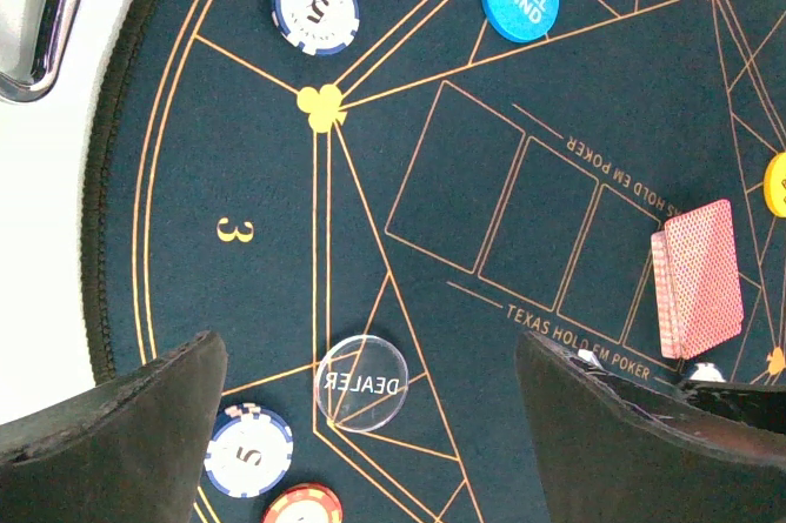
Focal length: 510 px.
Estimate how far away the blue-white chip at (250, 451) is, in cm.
23.3
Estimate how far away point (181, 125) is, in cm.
22.2
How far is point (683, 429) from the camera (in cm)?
7.8
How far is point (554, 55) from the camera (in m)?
0.30
